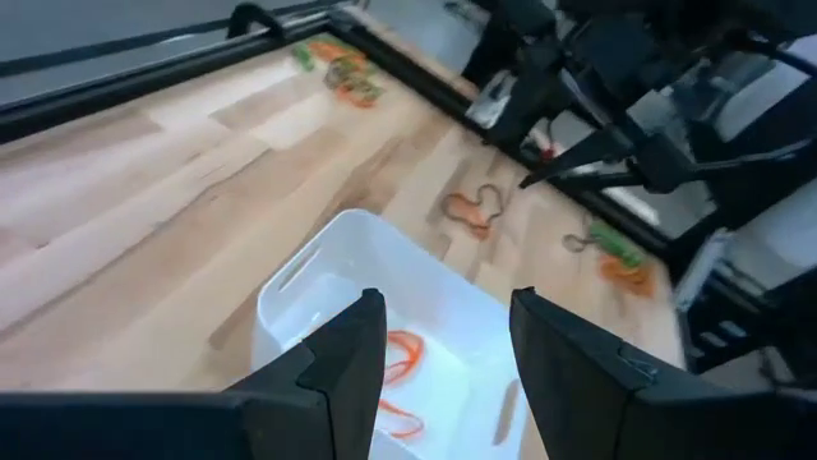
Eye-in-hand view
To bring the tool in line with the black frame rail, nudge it left.
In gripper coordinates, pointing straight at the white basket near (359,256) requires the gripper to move down.
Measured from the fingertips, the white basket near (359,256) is 26.5cm away.
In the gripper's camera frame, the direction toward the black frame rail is up.
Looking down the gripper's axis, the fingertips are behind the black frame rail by 25.7cm.
